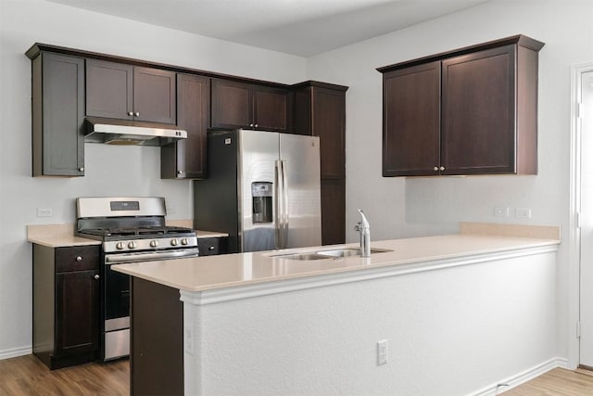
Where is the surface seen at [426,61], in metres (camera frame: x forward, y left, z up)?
(4.11, -1.01, 1.06)

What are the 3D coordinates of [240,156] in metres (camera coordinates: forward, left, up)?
(4.45, 0.47, 0.35)

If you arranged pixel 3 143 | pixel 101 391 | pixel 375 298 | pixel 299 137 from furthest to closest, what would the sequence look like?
1. pixel 299 137
2. pixel 3 143
3. pixel 101 391
4. pixel 375 298

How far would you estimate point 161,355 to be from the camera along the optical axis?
230cm

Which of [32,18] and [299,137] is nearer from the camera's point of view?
[32,18]

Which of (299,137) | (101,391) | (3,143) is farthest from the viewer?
(299,137)

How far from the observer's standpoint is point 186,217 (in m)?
4.96

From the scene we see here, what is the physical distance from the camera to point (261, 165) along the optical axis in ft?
15.1

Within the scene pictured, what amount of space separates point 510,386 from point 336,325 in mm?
1575

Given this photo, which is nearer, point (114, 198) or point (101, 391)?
point (101, 391)

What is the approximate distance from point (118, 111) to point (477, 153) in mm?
2791

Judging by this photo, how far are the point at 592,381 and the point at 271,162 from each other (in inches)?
114

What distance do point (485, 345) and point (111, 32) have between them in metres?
3.79

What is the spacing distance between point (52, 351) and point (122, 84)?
2.09 m

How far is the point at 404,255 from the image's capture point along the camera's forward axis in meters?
2.86

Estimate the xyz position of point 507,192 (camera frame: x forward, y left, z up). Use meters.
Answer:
(4.04, -1.61, 0.04)

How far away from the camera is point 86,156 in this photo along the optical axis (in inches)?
171

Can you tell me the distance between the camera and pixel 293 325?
2291 mm

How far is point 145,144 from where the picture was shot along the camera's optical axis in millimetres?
4605

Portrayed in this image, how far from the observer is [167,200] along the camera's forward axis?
4.82 meters

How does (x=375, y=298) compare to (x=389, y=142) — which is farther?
(x=389, y=142)

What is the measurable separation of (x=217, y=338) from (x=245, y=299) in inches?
7.5

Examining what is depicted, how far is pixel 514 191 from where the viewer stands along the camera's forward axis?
13.1ft
